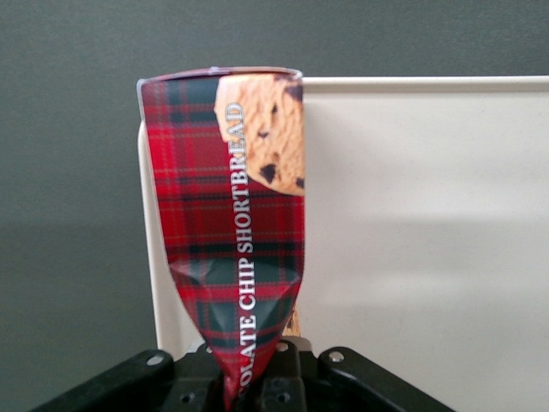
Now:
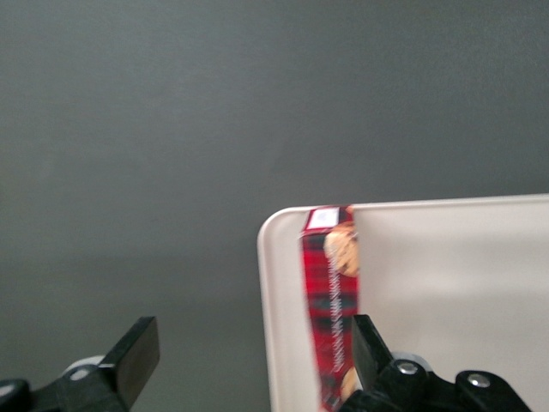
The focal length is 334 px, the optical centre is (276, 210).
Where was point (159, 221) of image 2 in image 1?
out of view
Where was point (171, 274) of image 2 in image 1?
[2, 200]
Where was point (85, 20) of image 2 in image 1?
out of view
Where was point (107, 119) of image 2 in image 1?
out of view
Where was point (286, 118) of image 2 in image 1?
out of view
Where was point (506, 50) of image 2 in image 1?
out of view
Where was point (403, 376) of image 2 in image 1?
on the gripper
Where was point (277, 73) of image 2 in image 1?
out of view
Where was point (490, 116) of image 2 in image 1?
out of view
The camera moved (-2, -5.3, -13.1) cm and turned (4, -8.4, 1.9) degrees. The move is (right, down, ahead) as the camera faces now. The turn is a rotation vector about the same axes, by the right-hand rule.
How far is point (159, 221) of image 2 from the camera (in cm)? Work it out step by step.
Same point in image 1: out of view, so can't triangulate
Depth ~ 33.5 cm
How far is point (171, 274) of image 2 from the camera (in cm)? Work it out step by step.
Same point in image 1: (2, 200)
Lens distortion: small
With the camera's turn undone = (2, 200) rotated by (-4, 8.4, -1.9) degrees = (76, 231)
Shift in x = 76 - 171 = -95 px
Pixels from centre = 76 - 276 = -200 px
Depth = (focal length * move right - pixels from centre * move ahead) / shift = (334 * (-2) - (-200) * (-13.1)) / (-95) = (-668 - 2620) / (-95) = -3288 / (-95) = 34.6 cm
